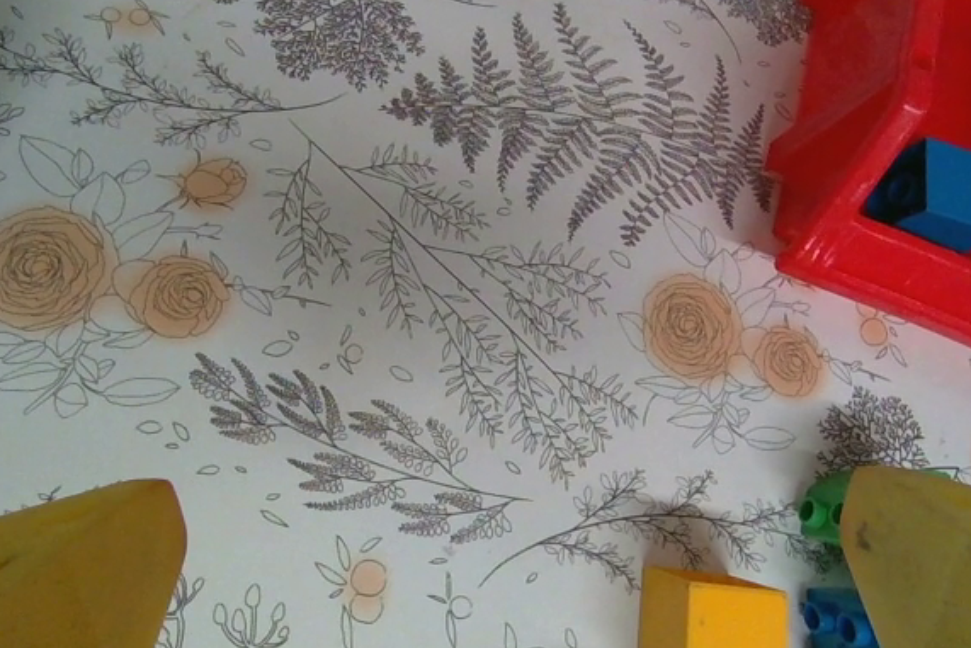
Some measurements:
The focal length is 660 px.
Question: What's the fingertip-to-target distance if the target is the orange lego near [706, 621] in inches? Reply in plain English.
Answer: The gap is 5.0 inches.

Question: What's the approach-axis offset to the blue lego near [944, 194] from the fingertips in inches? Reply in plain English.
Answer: Something like 6.5 inches.

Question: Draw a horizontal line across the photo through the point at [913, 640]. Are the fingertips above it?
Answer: Yep.

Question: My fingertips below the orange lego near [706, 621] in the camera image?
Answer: Nope.

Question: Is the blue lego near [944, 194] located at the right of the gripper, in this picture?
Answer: yep

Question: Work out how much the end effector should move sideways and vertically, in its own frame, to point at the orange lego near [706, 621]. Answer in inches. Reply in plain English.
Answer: Move 2.2 inches to the right and 3.9 inches down.

